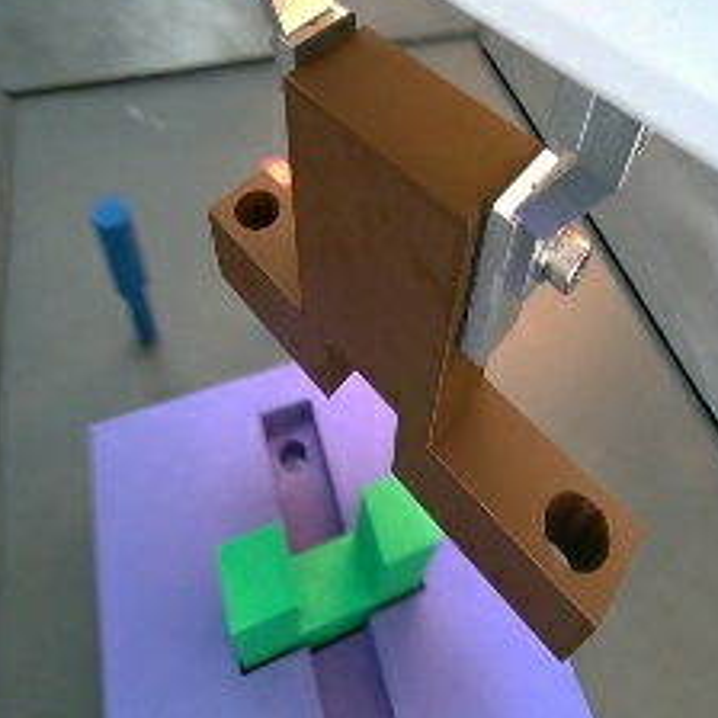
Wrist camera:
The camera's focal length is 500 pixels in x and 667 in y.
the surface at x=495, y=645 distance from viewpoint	27.2 centimetres
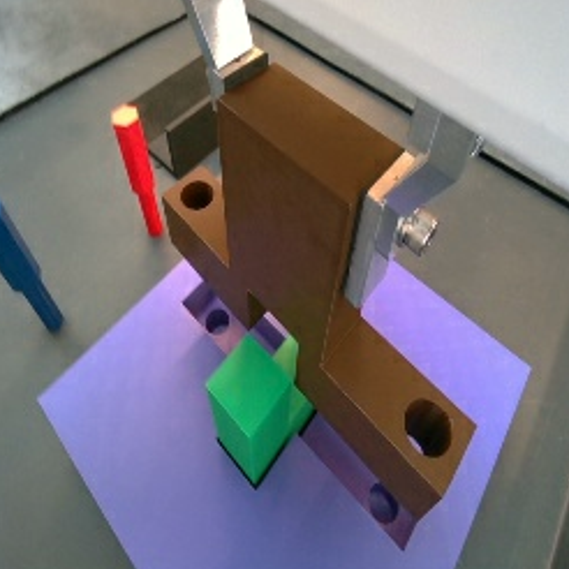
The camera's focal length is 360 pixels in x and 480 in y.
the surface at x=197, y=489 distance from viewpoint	20.2 centimetres
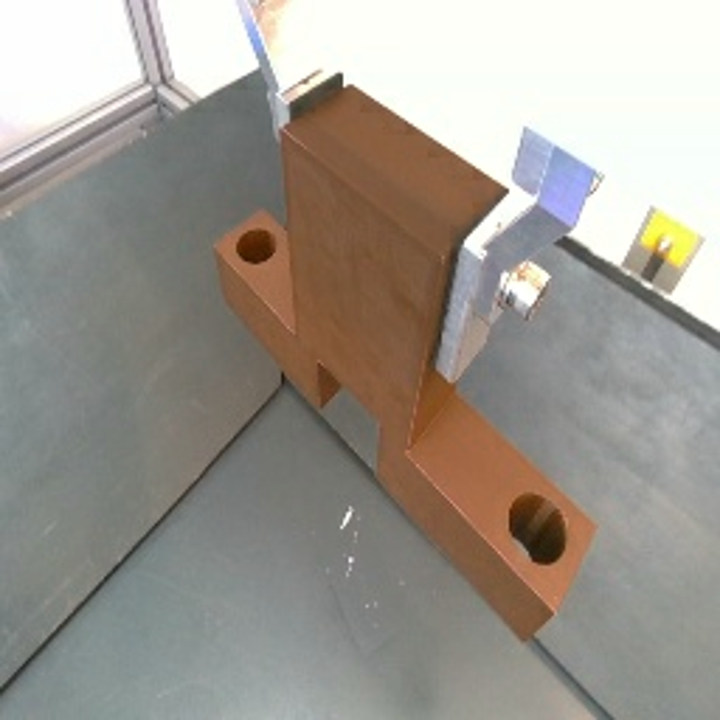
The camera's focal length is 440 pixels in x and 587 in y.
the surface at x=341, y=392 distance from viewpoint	41.4 centimetres
